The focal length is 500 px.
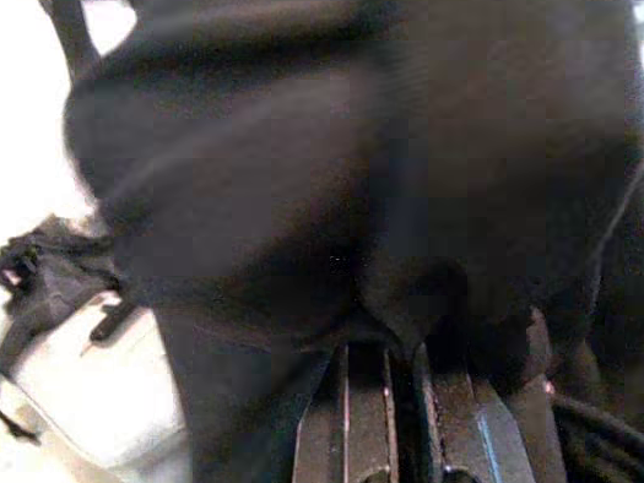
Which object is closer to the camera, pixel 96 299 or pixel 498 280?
pixel 498 280

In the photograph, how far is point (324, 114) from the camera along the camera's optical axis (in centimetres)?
6.5

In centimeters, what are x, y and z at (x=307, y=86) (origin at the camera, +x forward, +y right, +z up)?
(6.7, -0.2, 2.1)

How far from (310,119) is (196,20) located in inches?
0.89

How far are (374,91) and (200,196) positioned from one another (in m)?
0.03

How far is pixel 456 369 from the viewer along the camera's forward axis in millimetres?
73

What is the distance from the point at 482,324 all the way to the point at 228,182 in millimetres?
46

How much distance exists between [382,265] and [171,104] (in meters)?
0.04

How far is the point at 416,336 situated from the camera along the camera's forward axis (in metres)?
0.08

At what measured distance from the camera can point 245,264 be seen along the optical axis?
6.7cm

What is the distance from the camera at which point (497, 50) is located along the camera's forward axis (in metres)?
0.06

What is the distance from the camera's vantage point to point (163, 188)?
0.234 ft

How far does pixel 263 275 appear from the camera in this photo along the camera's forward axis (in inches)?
2.69

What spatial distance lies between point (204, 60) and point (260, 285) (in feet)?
0.11

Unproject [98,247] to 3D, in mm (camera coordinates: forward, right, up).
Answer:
(898, -395, -10)

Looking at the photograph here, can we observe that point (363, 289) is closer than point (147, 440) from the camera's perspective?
Yes

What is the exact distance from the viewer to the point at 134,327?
815 mm

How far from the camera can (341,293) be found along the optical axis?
2.95 inches

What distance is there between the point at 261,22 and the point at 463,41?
1.05 inches

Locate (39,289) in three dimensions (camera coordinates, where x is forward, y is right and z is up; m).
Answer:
(0.856, -0.474, -0.082)
